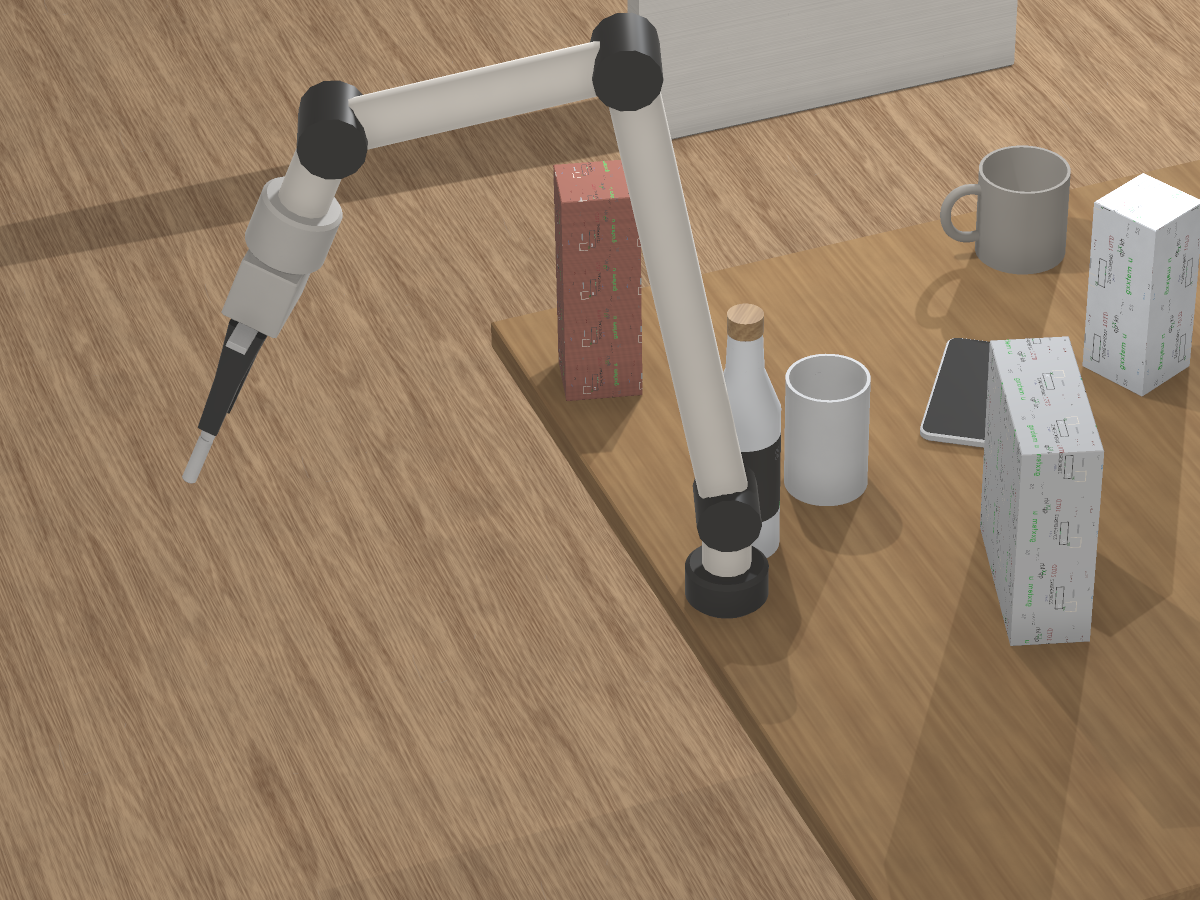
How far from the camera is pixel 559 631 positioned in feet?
13.622

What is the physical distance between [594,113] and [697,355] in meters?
2.089

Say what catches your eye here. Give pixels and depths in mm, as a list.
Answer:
- mug (826, 429): 3203 mm

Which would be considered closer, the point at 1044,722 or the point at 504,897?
the point at 1044,722

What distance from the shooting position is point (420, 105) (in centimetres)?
283.2

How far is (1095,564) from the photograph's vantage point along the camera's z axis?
3048 millimetres

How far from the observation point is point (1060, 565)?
3046 millimetres

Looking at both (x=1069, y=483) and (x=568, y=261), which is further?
(x=568, y=261)

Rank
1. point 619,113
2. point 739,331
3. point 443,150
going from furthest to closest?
point 443,150
point 739,331
point 619,113

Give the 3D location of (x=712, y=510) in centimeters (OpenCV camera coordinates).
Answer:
(9.1, 4.9, 306.4)

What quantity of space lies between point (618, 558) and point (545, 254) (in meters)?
0.633

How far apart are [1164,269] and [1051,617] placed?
0.393m

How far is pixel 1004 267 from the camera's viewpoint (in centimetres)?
353.7

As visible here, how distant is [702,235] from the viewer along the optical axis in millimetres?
4794

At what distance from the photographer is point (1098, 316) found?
337.0cm

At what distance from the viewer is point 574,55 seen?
2.835 meters

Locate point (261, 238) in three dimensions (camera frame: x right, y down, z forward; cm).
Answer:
(-25.7, -16.0, 288.8)

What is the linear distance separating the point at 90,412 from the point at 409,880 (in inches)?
36.24
